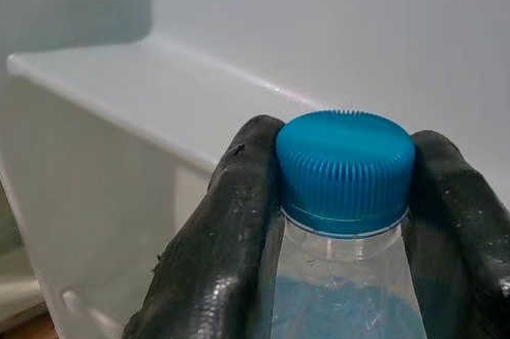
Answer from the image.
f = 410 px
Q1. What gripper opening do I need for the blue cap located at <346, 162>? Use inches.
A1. 1.0

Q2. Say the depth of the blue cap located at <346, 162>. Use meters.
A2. 0.078

